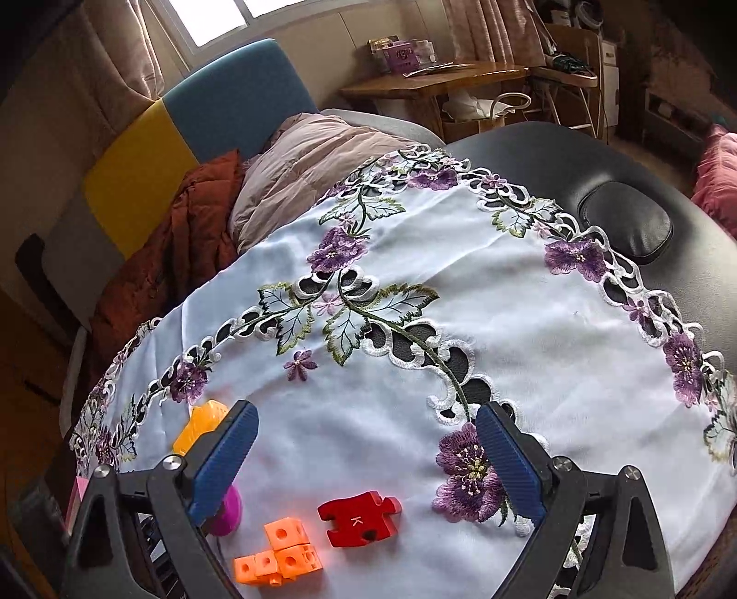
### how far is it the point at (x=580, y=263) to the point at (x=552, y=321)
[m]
0.068 m

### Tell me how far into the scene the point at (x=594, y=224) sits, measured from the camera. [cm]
20.2 cm

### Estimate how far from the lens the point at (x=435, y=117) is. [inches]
24.7 in

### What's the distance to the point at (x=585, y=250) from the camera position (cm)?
18.9 cm

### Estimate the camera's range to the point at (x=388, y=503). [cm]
13.6 cm

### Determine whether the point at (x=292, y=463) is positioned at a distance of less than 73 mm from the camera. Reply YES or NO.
NO

